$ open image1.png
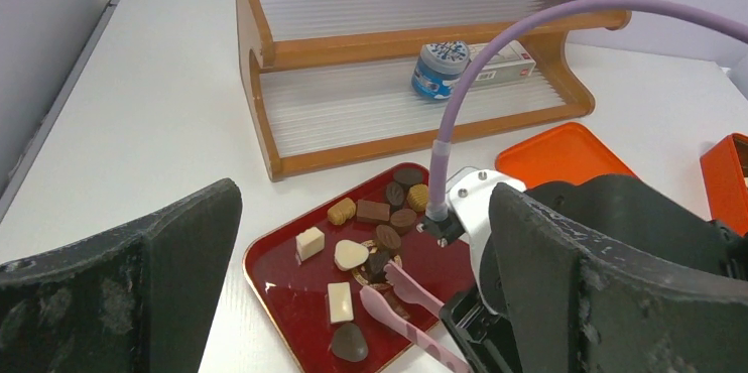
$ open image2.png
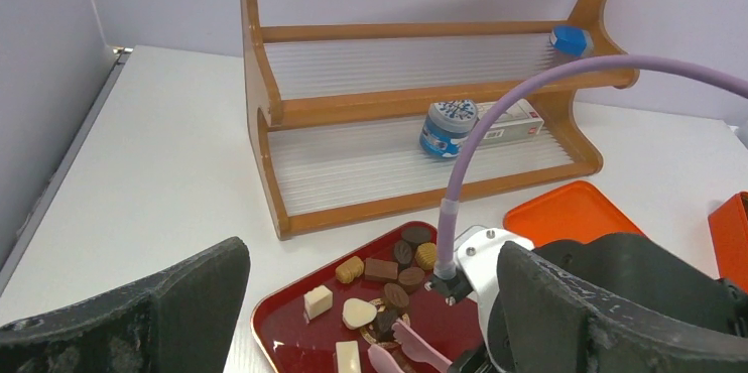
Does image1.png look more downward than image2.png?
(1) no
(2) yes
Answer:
(2)
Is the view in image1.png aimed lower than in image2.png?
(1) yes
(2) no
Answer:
(1)
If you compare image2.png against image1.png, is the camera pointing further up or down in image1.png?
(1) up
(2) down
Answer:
(2)
